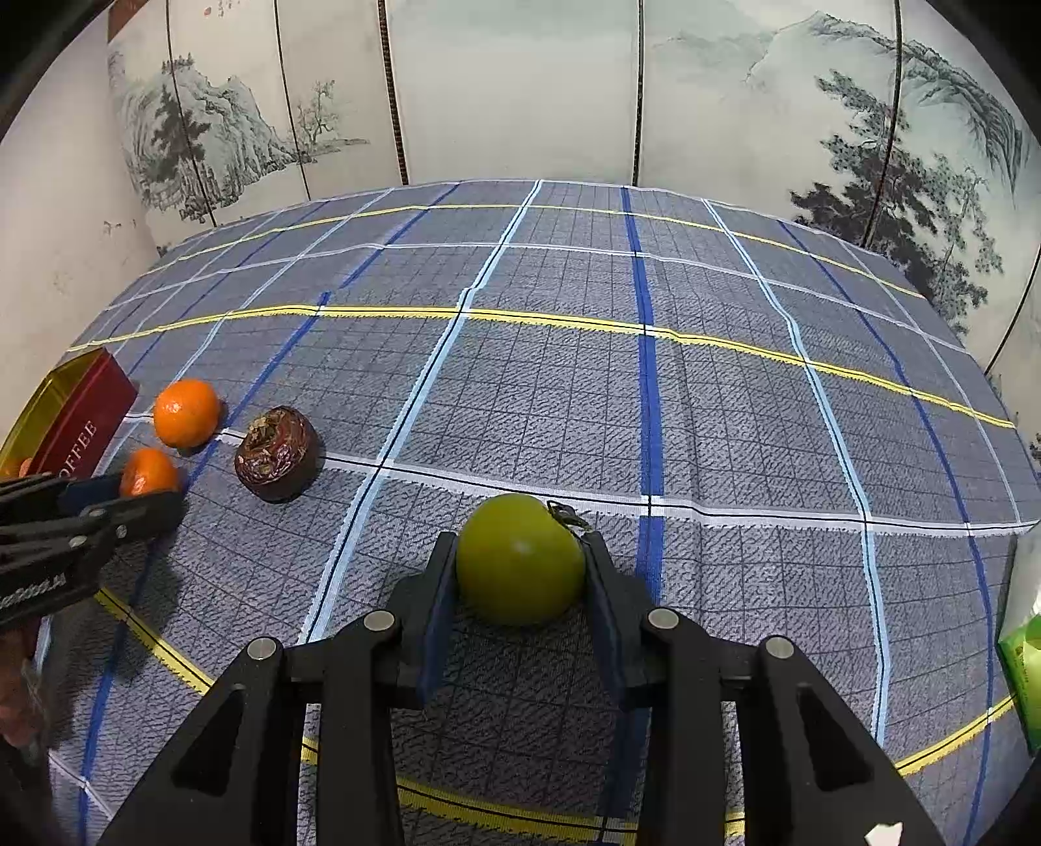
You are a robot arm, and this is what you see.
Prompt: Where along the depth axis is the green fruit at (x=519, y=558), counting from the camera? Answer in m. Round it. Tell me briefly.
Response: The green fruit at (x=519, y=558) has a depth from the camera of 0.09 metres.

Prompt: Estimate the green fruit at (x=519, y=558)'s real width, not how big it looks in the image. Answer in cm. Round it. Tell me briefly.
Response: The green fruit at (x=519, y=558) is roughly 3 centimetres across.

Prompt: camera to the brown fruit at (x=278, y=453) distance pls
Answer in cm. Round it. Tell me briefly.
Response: The brown fruit at (x=278, y=453) lies at roughly 14 centimetres from the camera.

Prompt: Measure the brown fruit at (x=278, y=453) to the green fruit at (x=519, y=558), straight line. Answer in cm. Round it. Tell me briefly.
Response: Straight-line distance, the brown fruit at (x=278, y=453) to the green fruit at (x=519, y=558): 10 centimetres.

